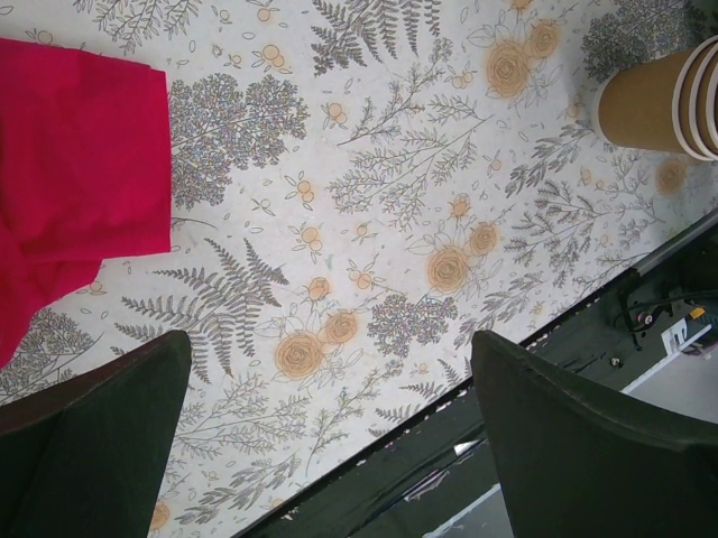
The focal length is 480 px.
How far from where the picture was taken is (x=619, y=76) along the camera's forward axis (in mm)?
420

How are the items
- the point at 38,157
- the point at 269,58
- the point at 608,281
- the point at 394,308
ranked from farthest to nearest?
1. the point at 608,281
2. the point at 394,308
3. the point at 269,58
4. the point at 38,157

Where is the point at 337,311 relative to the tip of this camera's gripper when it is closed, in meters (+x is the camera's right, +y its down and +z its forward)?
(-0.010, 0.014, 0.246)

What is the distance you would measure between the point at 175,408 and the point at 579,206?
1.399 ft

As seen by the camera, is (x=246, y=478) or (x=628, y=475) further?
(x=246, y=478)

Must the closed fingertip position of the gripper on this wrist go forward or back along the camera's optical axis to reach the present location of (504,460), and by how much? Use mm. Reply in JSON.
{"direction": "back", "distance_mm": 26}

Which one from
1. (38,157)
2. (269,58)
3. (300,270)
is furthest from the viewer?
(300,270)

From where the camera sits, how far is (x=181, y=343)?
0.14 metres

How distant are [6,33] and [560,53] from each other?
0.41 metres

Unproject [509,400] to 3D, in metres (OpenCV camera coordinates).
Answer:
(0.037, 0.032, 0.119)

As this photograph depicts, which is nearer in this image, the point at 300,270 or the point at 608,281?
the point at 300,270

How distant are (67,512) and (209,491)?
0.35 metres

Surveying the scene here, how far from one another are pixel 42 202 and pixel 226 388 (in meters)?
0.18

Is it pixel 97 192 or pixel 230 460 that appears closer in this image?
pixel 97 192

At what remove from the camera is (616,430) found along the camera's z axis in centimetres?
7.5

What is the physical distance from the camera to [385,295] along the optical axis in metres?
0.41

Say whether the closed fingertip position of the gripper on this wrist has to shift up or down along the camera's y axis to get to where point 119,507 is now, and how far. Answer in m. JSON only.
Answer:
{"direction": "down", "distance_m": 0.030}

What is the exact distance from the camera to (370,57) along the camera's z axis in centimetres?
36.0

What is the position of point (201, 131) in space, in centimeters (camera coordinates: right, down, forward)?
(-10.9, -9.5, 32.9)

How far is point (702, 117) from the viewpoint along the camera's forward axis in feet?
1.10

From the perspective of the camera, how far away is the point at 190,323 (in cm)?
35.4

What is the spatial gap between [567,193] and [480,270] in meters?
0.11

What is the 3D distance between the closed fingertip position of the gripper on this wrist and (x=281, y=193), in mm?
228

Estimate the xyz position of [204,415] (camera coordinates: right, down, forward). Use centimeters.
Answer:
(-12.2, 11.6, 37.4)

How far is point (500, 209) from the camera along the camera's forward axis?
0.43 metres

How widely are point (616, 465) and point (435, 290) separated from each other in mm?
351

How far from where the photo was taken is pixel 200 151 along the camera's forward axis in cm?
33.2
